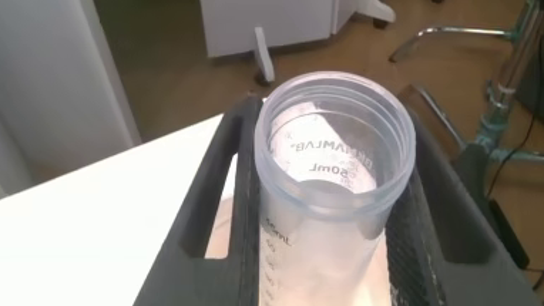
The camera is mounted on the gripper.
[request] The point at (338, 124) nearer to the lens than the point at (145, 205)?
[reply] yes
[request] Could you check if the point at (192, 143) is closer to the camera than 10 cm?
[reply] no
[request] Find the depth of the point at (225, 53).
[reply] approx. 141.0 cm
